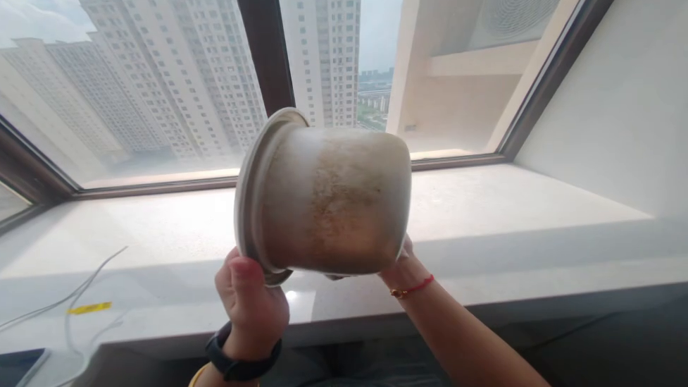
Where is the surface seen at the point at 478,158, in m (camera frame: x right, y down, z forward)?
(0.443, -0.154, 0.799)

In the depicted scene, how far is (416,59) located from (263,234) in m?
1.500

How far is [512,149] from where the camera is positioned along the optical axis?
0.772 m

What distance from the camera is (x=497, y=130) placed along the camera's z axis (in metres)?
0.844

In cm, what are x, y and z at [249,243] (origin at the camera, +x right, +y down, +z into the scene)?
(-6.9, 4.8, 15.1)

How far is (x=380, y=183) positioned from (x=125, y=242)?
2.075ft

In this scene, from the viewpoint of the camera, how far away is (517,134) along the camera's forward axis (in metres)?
0.745

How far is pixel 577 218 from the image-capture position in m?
0.555

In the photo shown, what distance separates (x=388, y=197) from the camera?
152 millimetres

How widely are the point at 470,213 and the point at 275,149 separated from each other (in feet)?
1.711

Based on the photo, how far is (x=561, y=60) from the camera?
596 mm

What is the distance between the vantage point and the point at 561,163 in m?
0.697

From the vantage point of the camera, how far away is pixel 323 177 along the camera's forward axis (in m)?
0.150

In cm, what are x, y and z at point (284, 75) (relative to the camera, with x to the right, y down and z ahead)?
(-13.9, -36.0, 48.4)

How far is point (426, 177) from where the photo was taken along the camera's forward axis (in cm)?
69.8
